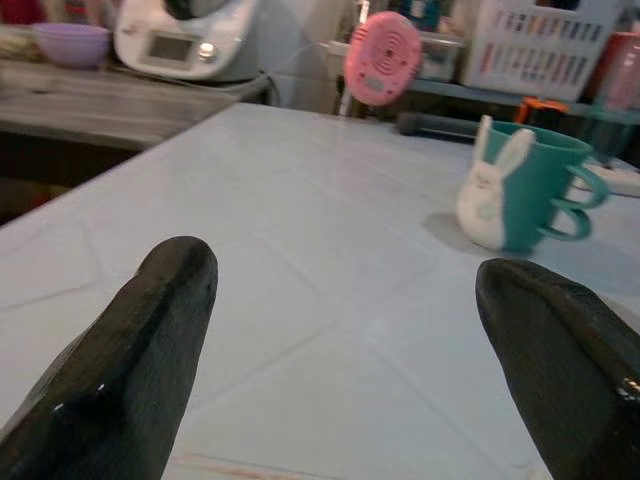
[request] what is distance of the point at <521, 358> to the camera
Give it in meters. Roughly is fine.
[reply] about 0.08 m
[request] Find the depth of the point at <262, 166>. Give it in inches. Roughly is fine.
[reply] about 18 in
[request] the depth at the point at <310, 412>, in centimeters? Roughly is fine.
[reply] about 17 cm
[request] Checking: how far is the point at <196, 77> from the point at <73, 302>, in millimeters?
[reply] about 716 mm
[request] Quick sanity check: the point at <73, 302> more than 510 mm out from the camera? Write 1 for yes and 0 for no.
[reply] 0
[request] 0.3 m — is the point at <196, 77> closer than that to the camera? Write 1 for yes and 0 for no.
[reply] 0
